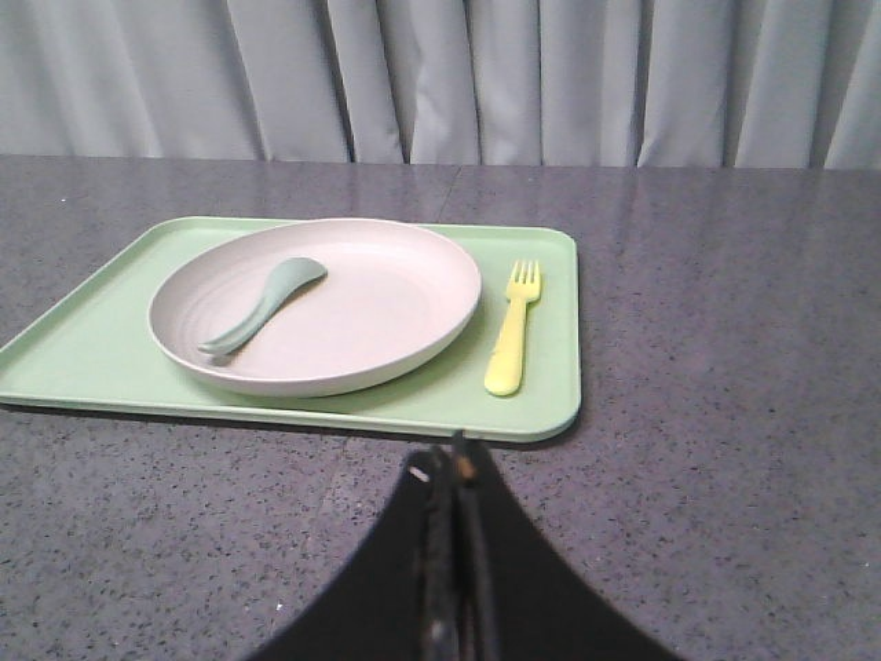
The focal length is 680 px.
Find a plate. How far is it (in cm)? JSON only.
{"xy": [395, 296], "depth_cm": 51.9}
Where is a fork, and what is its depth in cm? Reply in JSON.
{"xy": [503, 378], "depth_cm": 41.4}
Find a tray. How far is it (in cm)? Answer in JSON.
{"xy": [87, 357], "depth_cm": 46.4}
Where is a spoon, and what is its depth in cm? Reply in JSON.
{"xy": [295, 271], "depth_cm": 52.2}
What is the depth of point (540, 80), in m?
0.727
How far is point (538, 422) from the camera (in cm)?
38.6
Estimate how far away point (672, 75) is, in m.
0.684
